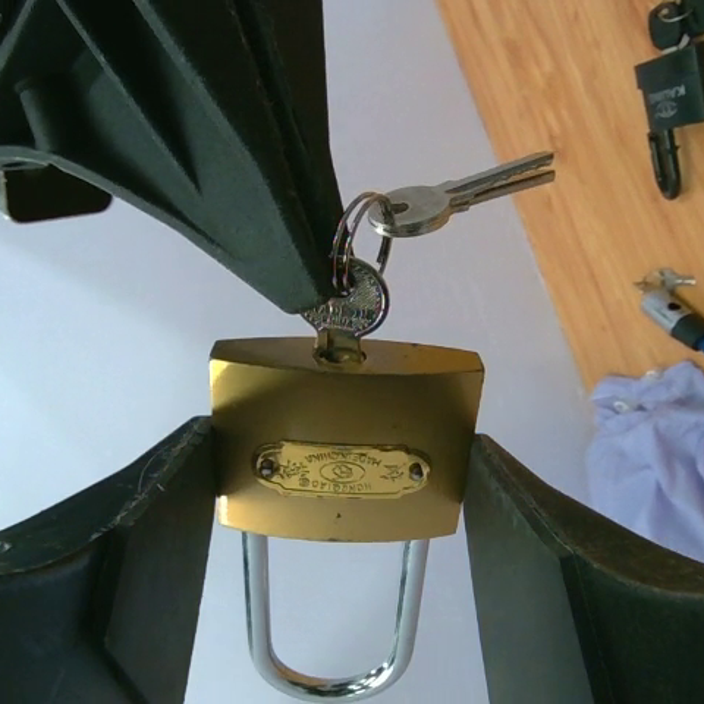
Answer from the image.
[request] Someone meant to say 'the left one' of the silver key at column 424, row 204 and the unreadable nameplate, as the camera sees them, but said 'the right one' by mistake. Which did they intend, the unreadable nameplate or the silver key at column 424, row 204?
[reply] The unreadable nameplate.
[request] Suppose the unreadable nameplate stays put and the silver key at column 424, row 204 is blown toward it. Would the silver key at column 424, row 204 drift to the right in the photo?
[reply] No.
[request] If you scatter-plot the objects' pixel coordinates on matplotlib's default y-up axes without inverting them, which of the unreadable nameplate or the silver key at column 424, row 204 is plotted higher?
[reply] The unreadable nameplate.
